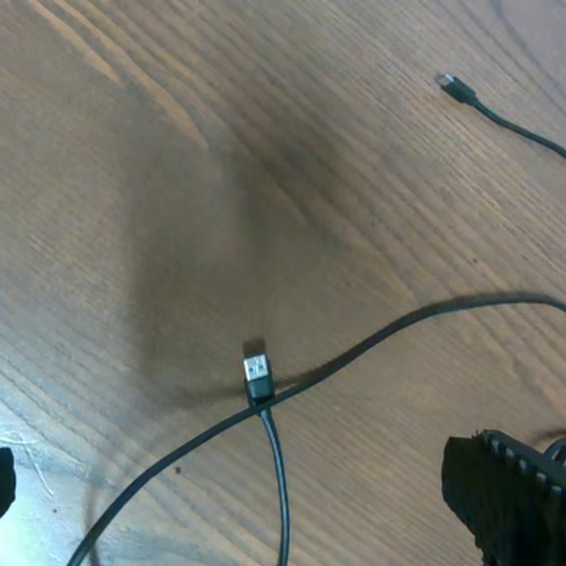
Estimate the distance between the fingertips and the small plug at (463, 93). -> 34.6 cm.
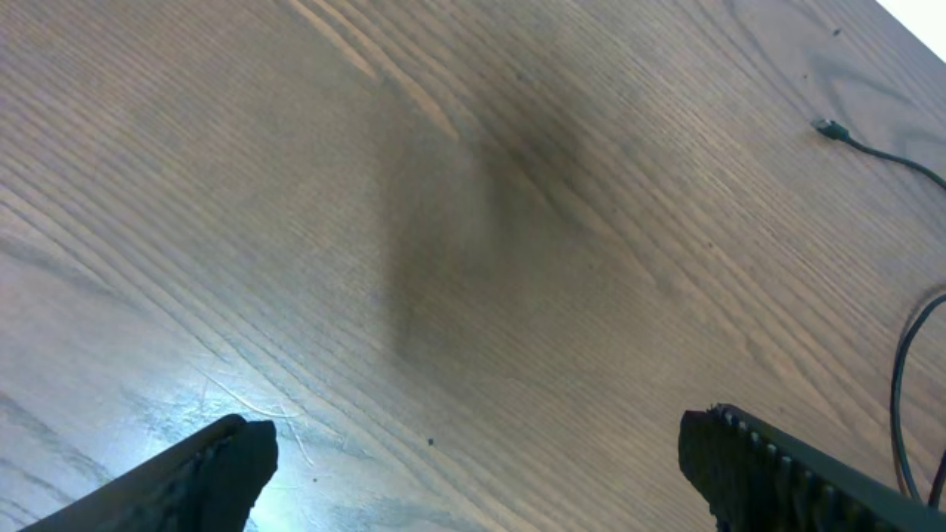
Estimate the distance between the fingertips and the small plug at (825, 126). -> 42.3 cm.
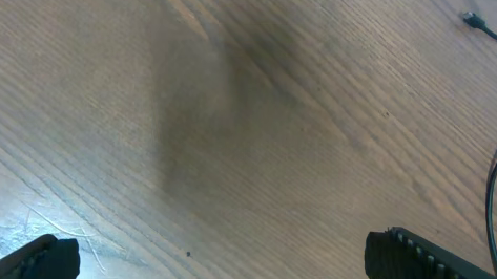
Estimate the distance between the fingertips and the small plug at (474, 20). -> 43.2 cm.
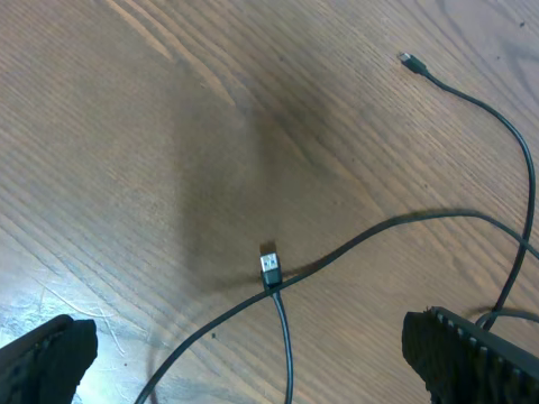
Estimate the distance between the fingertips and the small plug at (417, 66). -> 34.6 cm.
